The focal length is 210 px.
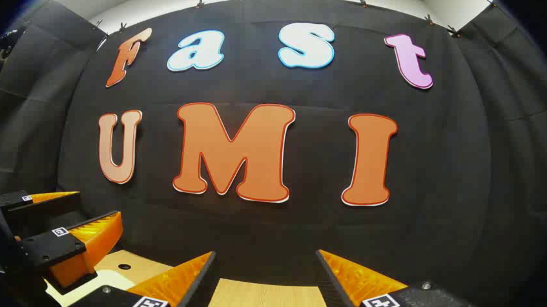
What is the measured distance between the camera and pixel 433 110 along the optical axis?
1.838 feet

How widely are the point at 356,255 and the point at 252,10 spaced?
3.593 ft

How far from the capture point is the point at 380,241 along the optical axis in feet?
1.799

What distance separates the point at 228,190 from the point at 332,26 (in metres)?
0.745

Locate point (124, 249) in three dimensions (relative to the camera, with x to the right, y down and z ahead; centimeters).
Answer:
(-63.8, 46.0, 62.6)

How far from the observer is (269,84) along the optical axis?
60.4 centimetres

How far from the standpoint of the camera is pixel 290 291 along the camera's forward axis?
56.9cm

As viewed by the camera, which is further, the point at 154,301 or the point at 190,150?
the point at 190,150

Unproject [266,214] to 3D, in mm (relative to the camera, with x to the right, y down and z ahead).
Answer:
(-19, 198, 571)

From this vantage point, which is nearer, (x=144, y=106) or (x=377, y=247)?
(x=377, y=247)

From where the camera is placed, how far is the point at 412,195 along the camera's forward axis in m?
0.545

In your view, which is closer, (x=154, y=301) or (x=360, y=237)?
(x=154, y=301)

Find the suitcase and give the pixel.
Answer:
(90, 287)

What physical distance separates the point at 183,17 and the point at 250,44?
1.393 feet

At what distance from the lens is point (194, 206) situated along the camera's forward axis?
59.0cm

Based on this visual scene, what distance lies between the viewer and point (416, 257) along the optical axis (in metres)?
0.532

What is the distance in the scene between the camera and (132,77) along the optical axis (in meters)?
0.658

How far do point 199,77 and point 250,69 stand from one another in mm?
175
